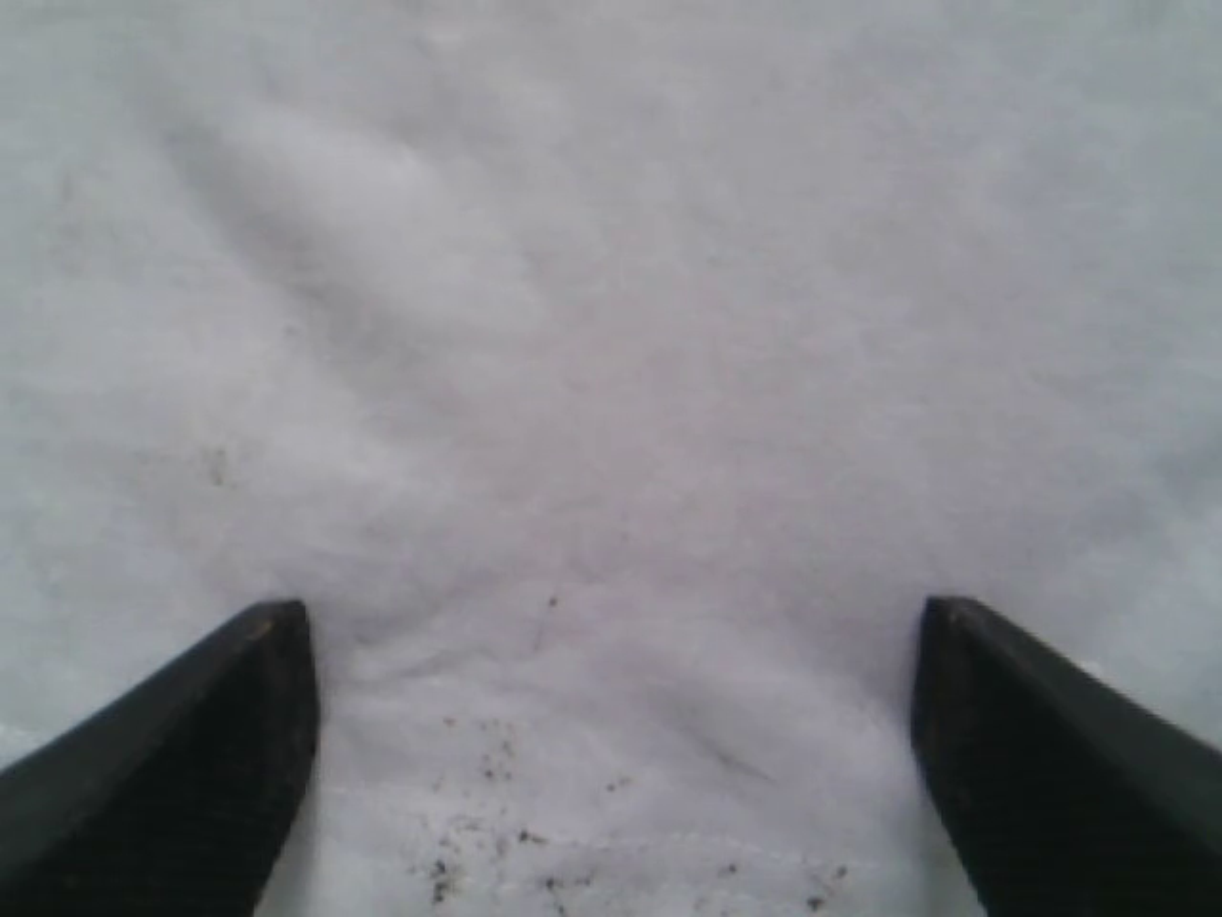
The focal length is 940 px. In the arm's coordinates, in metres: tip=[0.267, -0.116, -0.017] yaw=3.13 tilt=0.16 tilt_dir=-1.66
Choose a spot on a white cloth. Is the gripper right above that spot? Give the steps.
White cloth: at (608, 348)
Going straight down, the gripper lands at: (620, 666)
Gap right in the picture ~ -0.001 m
Gap up in the picture ~ 0.041 m
Picture right, in the arm's axes = (cos(yaw), sin(yaw)) = (cos(3.13), sin(3.13)) = (-1.000, 0.012)
Picture up, in the arm's axes = (-sin(yaw), cos(yaw)) = (-0.012, -1.000)
Move = gap right * picture right + gap up * picture up = -0.001 * (-1.000, 0.012) + 0.041 * (-0.012, -1.000) = (0.001, -0.041) m
Goal = tip + move = (0.267, -0.116) + (0.001, -0.041) = (0.268, -0.157) m
Length of the move = sqrt(0.001**2 + (-0.041)**2) = 0.041 m
Lined up (within 0.02 m)? 0.041 >= 0.02, so no
